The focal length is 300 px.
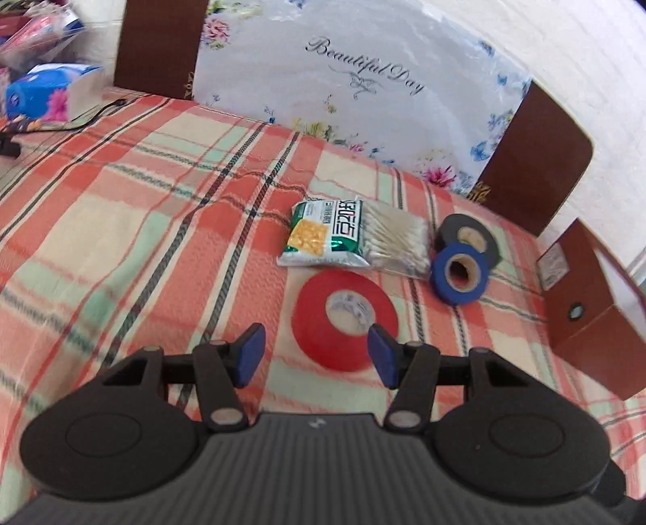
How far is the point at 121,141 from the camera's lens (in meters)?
0.255

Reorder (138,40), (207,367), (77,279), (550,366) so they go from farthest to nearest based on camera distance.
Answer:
1. (138,40)
2. (550,366)
3. (77,279)
4. (207,367)

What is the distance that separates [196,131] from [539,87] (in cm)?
49.2

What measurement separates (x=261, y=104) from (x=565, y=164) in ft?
1.708

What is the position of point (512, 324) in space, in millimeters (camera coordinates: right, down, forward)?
(213, 70, 267)

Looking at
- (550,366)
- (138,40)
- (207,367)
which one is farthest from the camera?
(138,40)

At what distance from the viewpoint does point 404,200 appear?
347mm

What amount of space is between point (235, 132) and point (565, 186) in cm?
55.7

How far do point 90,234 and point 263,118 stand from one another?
1.017ft

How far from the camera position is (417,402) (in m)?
0.064

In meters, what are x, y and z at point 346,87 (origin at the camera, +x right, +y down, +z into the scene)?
(0.044, -0.233, 0.360)

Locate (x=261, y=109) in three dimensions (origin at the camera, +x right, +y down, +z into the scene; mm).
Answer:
(-77, -218, 395)

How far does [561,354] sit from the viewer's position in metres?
0.256

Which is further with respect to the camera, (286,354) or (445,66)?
(445,66)

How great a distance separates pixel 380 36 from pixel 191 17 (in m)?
0.264

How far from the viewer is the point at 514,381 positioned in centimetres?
6.7

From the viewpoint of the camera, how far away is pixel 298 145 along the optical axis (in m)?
0.350

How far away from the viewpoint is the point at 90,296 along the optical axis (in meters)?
0.148

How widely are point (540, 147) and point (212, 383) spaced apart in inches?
21.13

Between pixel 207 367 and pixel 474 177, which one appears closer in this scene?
pixel 207 367

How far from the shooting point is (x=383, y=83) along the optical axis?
0.349 metres

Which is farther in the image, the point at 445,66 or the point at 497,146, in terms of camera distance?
the point at 497,146

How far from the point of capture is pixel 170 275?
0.182 meters
